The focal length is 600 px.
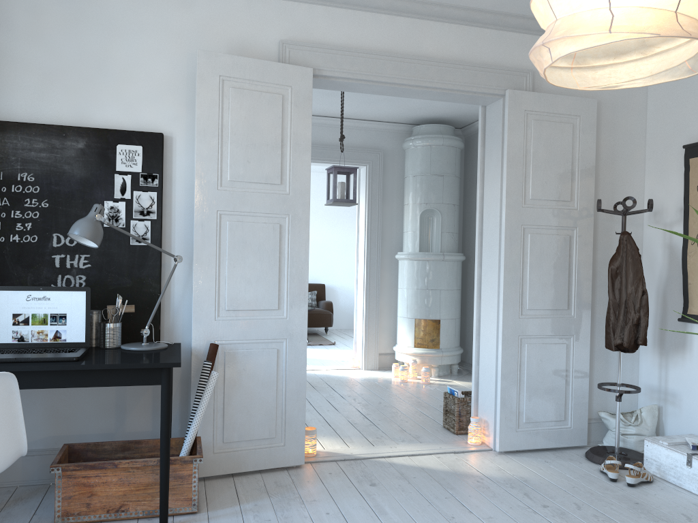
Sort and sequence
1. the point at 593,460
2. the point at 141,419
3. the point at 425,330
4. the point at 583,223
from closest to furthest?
the point at 141,419, the point at 593,460, the point at 583,223, the point at 425,330

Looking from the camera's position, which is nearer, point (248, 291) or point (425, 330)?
point (248, 291)

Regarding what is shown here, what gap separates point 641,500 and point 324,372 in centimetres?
390

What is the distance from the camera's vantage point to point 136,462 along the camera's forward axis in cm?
279

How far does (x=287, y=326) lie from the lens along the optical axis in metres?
3.50

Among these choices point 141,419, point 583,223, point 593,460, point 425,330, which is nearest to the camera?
point 141,419

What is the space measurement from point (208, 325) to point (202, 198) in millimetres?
691

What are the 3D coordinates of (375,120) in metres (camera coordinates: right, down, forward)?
(0.30, -1.70, 6.77)

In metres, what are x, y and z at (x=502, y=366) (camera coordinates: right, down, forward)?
(0.99, 0.60, 3.89)

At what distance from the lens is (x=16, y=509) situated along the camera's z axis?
9.51 ft

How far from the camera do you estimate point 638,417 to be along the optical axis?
159 inches

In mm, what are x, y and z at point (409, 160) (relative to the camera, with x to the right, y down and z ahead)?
(663, -1235, 6647)

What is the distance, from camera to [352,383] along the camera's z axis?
607 cm

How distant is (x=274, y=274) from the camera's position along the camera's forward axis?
3456 mm

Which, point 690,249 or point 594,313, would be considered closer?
point 690,249

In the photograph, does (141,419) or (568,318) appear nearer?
(141,419)

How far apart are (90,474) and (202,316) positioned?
37.3 inches

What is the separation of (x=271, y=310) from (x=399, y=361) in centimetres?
367

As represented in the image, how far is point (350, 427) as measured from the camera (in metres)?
4.47

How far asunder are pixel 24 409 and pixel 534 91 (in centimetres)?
361

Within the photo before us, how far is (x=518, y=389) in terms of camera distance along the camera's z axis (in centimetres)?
392

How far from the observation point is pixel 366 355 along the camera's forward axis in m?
6.86

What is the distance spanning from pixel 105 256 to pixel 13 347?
0.66 meters
